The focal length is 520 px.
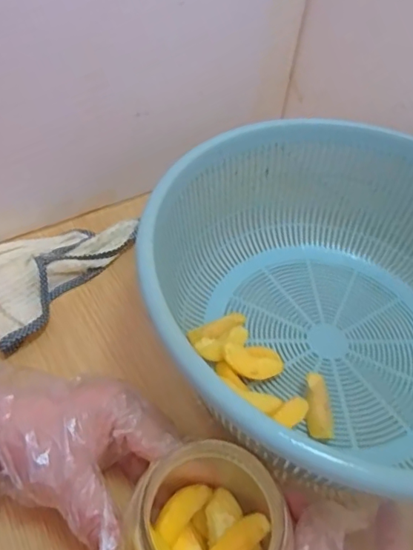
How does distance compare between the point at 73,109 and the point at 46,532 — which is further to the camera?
the point at 73,109

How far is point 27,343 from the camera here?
0.431m

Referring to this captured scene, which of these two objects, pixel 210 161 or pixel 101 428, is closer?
pixel 101 428

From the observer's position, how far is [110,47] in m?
0.413

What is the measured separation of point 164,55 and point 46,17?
112mm

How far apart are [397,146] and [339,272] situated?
128 millimetres

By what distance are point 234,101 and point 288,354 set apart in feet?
0.868

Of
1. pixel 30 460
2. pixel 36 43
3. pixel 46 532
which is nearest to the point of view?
pixel 30 460

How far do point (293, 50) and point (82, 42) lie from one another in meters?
0.235

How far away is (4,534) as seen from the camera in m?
0.343

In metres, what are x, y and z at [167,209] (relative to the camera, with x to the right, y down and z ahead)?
(-0.029, -0.050, 0.387)

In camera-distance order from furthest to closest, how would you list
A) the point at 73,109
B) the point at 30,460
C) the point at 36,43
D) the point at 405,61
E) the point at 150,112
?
the point at 405,61 > the point at 150,112 > the point at 73,109 > the point at 36,43 > the point at 30,460

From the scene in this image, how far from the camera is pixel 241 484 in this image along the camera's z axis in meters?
0.337

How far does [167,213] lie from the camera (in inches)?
15.19

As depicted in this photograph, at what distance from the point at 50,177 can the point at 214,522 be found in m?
0.320

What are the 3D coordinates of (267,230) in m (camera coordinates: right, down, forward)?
(0.060, -0.046, 0.513)

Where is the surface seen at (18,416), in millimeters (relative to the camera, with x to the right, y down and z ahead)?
(-114, 84, 321)

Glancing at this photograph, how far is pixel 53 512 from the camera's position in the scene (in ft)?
1.159

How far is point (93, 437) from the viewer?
12.63 inches

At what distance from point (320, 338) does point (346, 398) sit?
55 mm

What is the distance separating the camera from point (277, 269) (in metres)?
0.500

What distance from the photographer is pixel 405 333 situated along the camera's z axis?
465 mm

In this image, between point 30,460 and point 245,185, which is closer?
point 30,460
